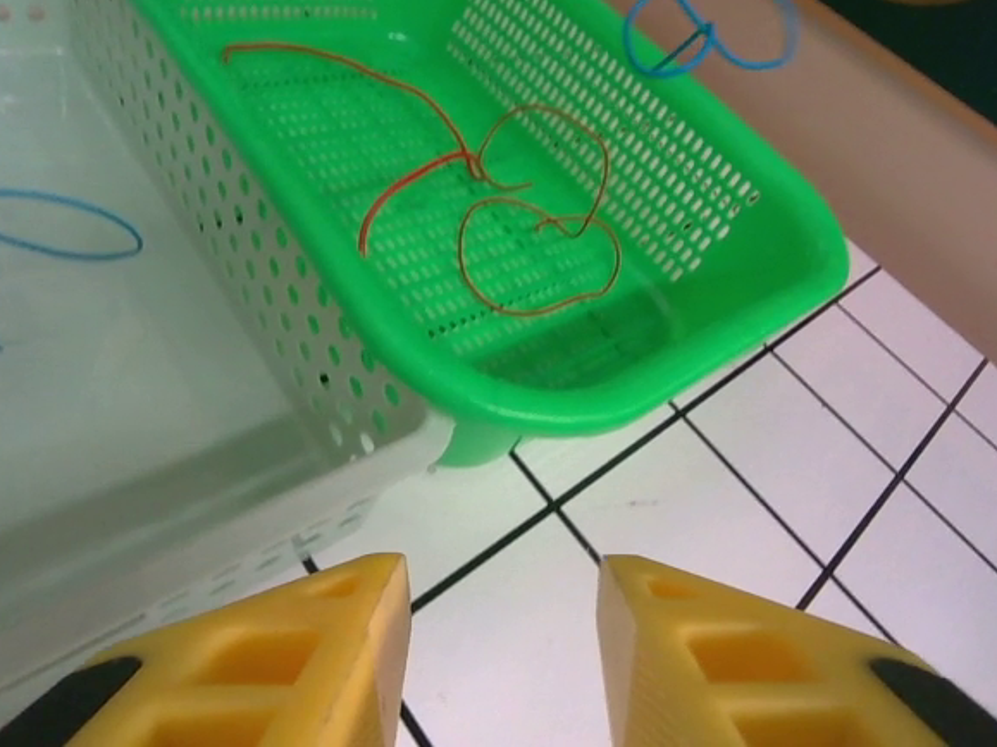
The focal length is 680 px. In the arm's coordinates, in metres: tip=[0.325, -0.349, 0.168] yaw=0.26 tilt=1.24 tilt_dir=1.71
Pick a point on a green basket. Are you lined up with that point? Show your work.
Green basket: pixel (756, 197)
Going straight down, the gripper lands: below the picture
Gap right in the picture: about 0.166 m
Gap up in the picture: about 0.260 m
Picture right, in the arm's axes = (cos(yaw), sin(yaw)) = (cos(0.26), sin(0.26)) = (0.966, 0.257)
Picture up, in the arm's axes = (-sin(yaw), cos(yaw)) = (-0.257, 0.966)
Move = gap right * picture right + gap up * picture up = 0.166 * (0.966, 0.257) + 0.260 * (-0.257, 0.966) = (0.094, 0.294) m
New position = tip + move = (0.325, -0.349) + (0.094, 0.294) = (0.419, -0.055) m
Length of the move = sqrt(0.094^2 + 0.294^2) = 0.309 m
Lined up (within 0.02 m)? 0.309 >= 0.02, so no
